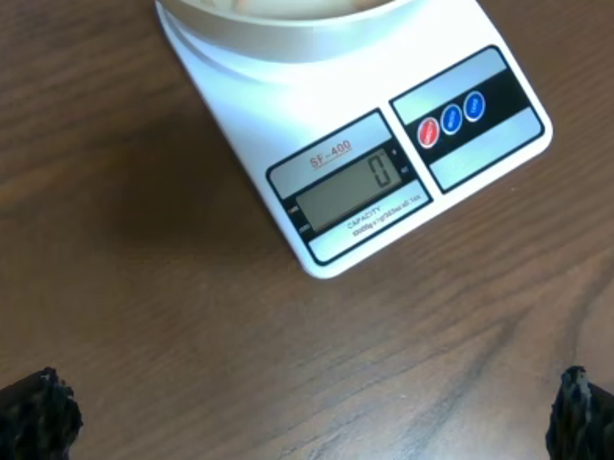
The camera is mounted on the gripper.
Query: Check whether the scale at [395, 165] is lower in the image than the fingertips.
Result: No
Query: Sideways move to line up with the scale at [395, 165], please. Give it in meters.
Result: Right by 0.039 m
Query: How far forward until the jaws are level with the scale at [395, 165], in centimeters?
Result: ~17.4 cm
